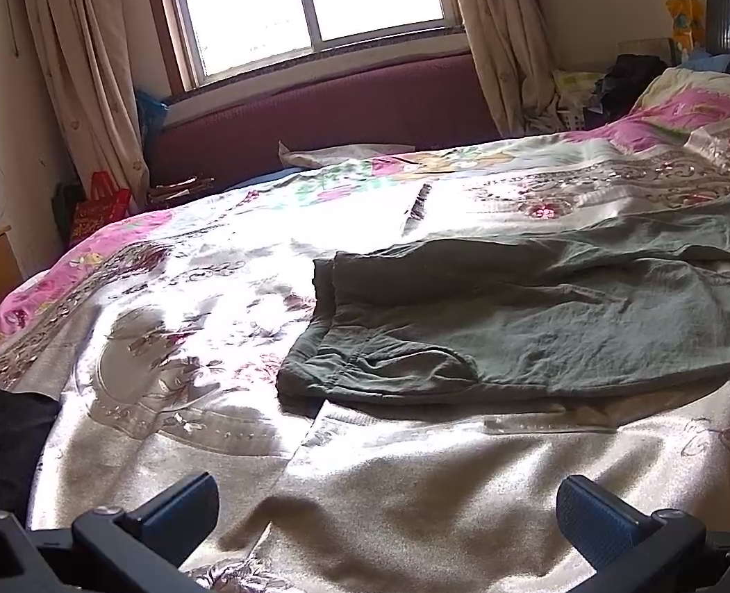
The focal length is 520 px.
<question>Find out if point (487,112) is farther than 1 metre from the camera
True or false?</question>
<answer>true</answer>
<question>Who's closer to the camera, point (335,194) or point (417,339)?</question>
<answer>point (417,339)</answer>
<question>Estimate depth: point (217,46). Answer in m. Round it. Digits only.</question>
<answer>2.5</answer>
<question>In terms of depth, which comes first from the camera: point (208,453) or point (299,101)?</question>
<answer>point (208,453)</answer>
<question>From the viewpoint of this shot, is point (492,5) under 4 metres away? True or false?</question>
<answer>true</answer>
